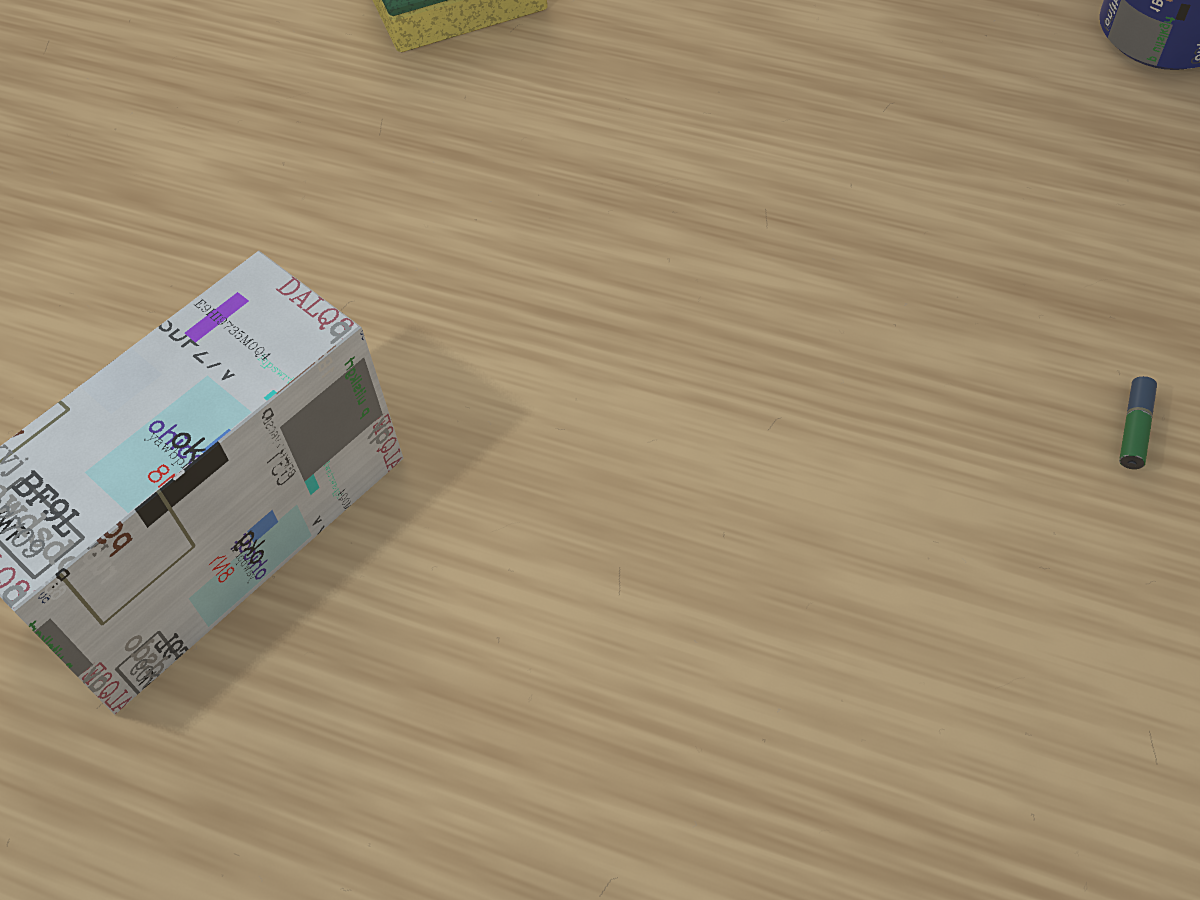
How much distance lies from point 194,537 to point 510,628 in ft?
0.424

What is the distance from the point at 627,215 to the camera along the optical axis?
0.643m

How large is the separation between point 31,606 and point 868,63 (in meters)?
0.504

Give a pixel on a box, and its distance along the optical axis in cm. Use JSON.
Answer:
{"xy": [188, 475], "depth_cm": 46.0}

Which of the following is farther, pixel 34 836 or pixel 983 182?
pixel 983 182

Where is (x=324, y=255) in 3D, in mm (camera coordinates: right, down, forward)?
(-137, -97, 637)

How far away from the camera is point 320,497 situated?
534 millimetres

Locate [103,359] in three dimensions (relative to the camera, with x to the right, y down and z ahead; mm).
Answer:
(-236, -43, 607)

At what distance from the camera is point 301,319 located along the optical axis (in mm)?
492

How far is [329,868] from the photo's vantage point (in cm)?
47.1

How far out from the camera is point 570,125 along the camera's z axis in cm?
68.0

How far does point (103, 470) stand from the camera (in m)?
0.458

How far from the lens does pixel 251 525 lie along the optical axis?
0.507 metres

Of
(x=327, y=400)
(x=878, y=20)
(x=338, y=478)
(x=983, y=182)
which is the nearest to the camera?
(x=327, y=400)

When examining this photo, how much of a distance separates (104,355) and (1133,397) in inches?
18.61

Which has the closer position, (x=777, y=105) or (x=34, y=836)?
(x=34, y=836)

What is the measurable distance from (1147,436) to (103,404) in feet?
1.395

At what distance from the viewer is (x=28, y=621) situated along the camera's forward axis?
0.438 metres
